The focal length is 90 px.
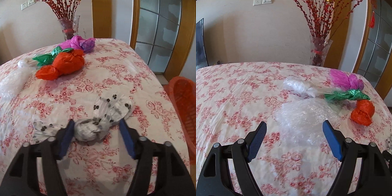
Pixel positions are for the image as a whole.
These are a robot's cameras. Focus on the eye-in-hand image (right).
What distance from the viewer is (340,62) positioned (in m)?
0.805

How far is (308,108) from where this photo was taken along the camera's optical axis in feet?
0.568

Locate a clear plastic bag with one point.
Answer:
(297, 85)

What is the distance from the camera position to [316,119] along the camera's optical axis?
15.7cm

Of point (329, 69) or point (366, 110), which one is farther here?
point (329, 69)

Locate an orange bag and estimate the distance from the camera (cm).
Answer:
[363,112], 18.1 cm

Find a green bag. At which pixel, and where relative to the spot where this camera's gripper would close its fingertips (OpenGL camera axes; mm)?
(346, 95), offset (134, 40, -81)

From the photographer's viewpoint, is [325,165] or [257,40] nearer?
[325,165]

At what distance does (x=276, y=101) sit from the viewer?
0.768 ft

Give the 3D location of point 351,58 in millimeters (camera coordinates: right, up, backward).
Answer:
(589, 407, -754)

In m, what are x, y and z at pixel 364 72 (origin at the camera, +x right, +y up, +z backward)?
(1.129, 0.404, -1.150)

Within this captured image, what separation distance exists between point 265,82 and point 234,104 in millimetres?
125

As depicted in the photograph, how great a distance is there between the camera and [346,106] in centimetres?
24.0

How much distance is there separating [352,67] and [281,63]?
0.821 meters

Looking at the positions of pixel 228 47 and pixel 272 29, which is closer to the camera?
pixel 272 29

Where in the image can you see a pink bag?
(345, 79)

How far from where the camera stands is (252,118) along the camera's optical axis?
0.612ft

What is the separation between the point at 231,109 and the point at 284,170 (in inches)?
7.28

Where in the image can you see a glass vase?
(317, 51)

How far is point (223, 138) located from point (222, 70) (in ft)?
1.239

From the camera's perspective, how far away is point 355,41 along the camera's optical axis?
0.629 meters

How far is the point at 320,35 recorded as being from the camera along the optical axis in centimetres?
39.4
